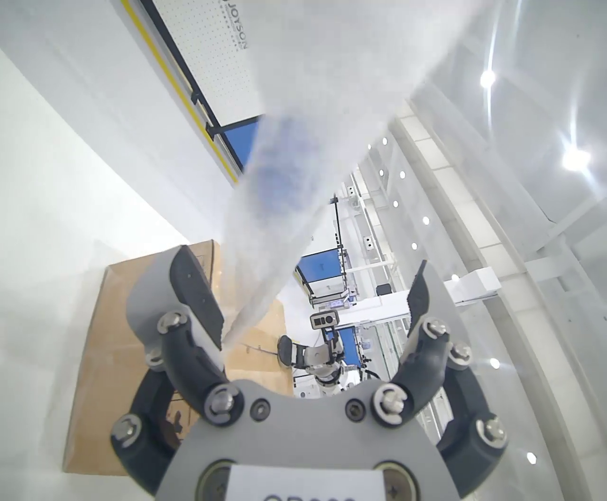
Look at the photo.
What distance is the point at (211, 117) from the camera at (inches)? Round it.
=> about 81 in
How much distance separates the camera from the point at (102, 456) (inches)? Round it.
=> about 8 in
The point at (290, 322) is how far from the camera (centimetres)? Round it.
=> about 368 cm
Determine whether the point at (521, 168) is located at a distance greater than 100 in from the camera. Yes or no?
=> yes
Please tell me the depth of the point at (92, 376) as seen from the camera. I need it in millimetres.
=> about 230 mm
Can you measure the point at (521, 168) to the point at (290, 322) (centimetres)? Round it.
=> about 490 cm
